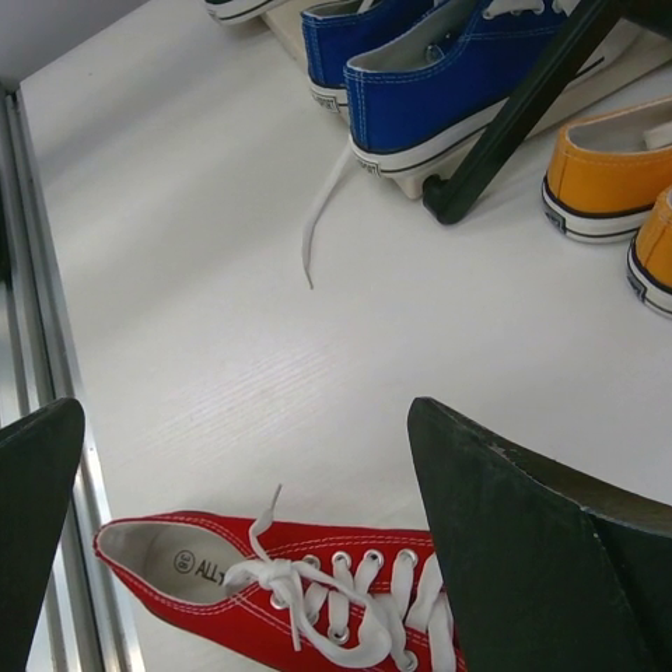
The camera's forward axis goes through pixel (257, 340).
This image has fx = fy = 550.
Assuming camera axes x right, y down, z forward, what's the position vector of the red shoe with respect to the gripper fingertips, in cm?
Answer: (-3.1, 11.6, 17.4)
Suppose the fingertips of the gripper sit at the origin. Along the camera axes, x right, y down, z forward, where is the sneaker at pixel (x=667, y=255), in cm?
Answer: (21.8, -6.5, 13.5)
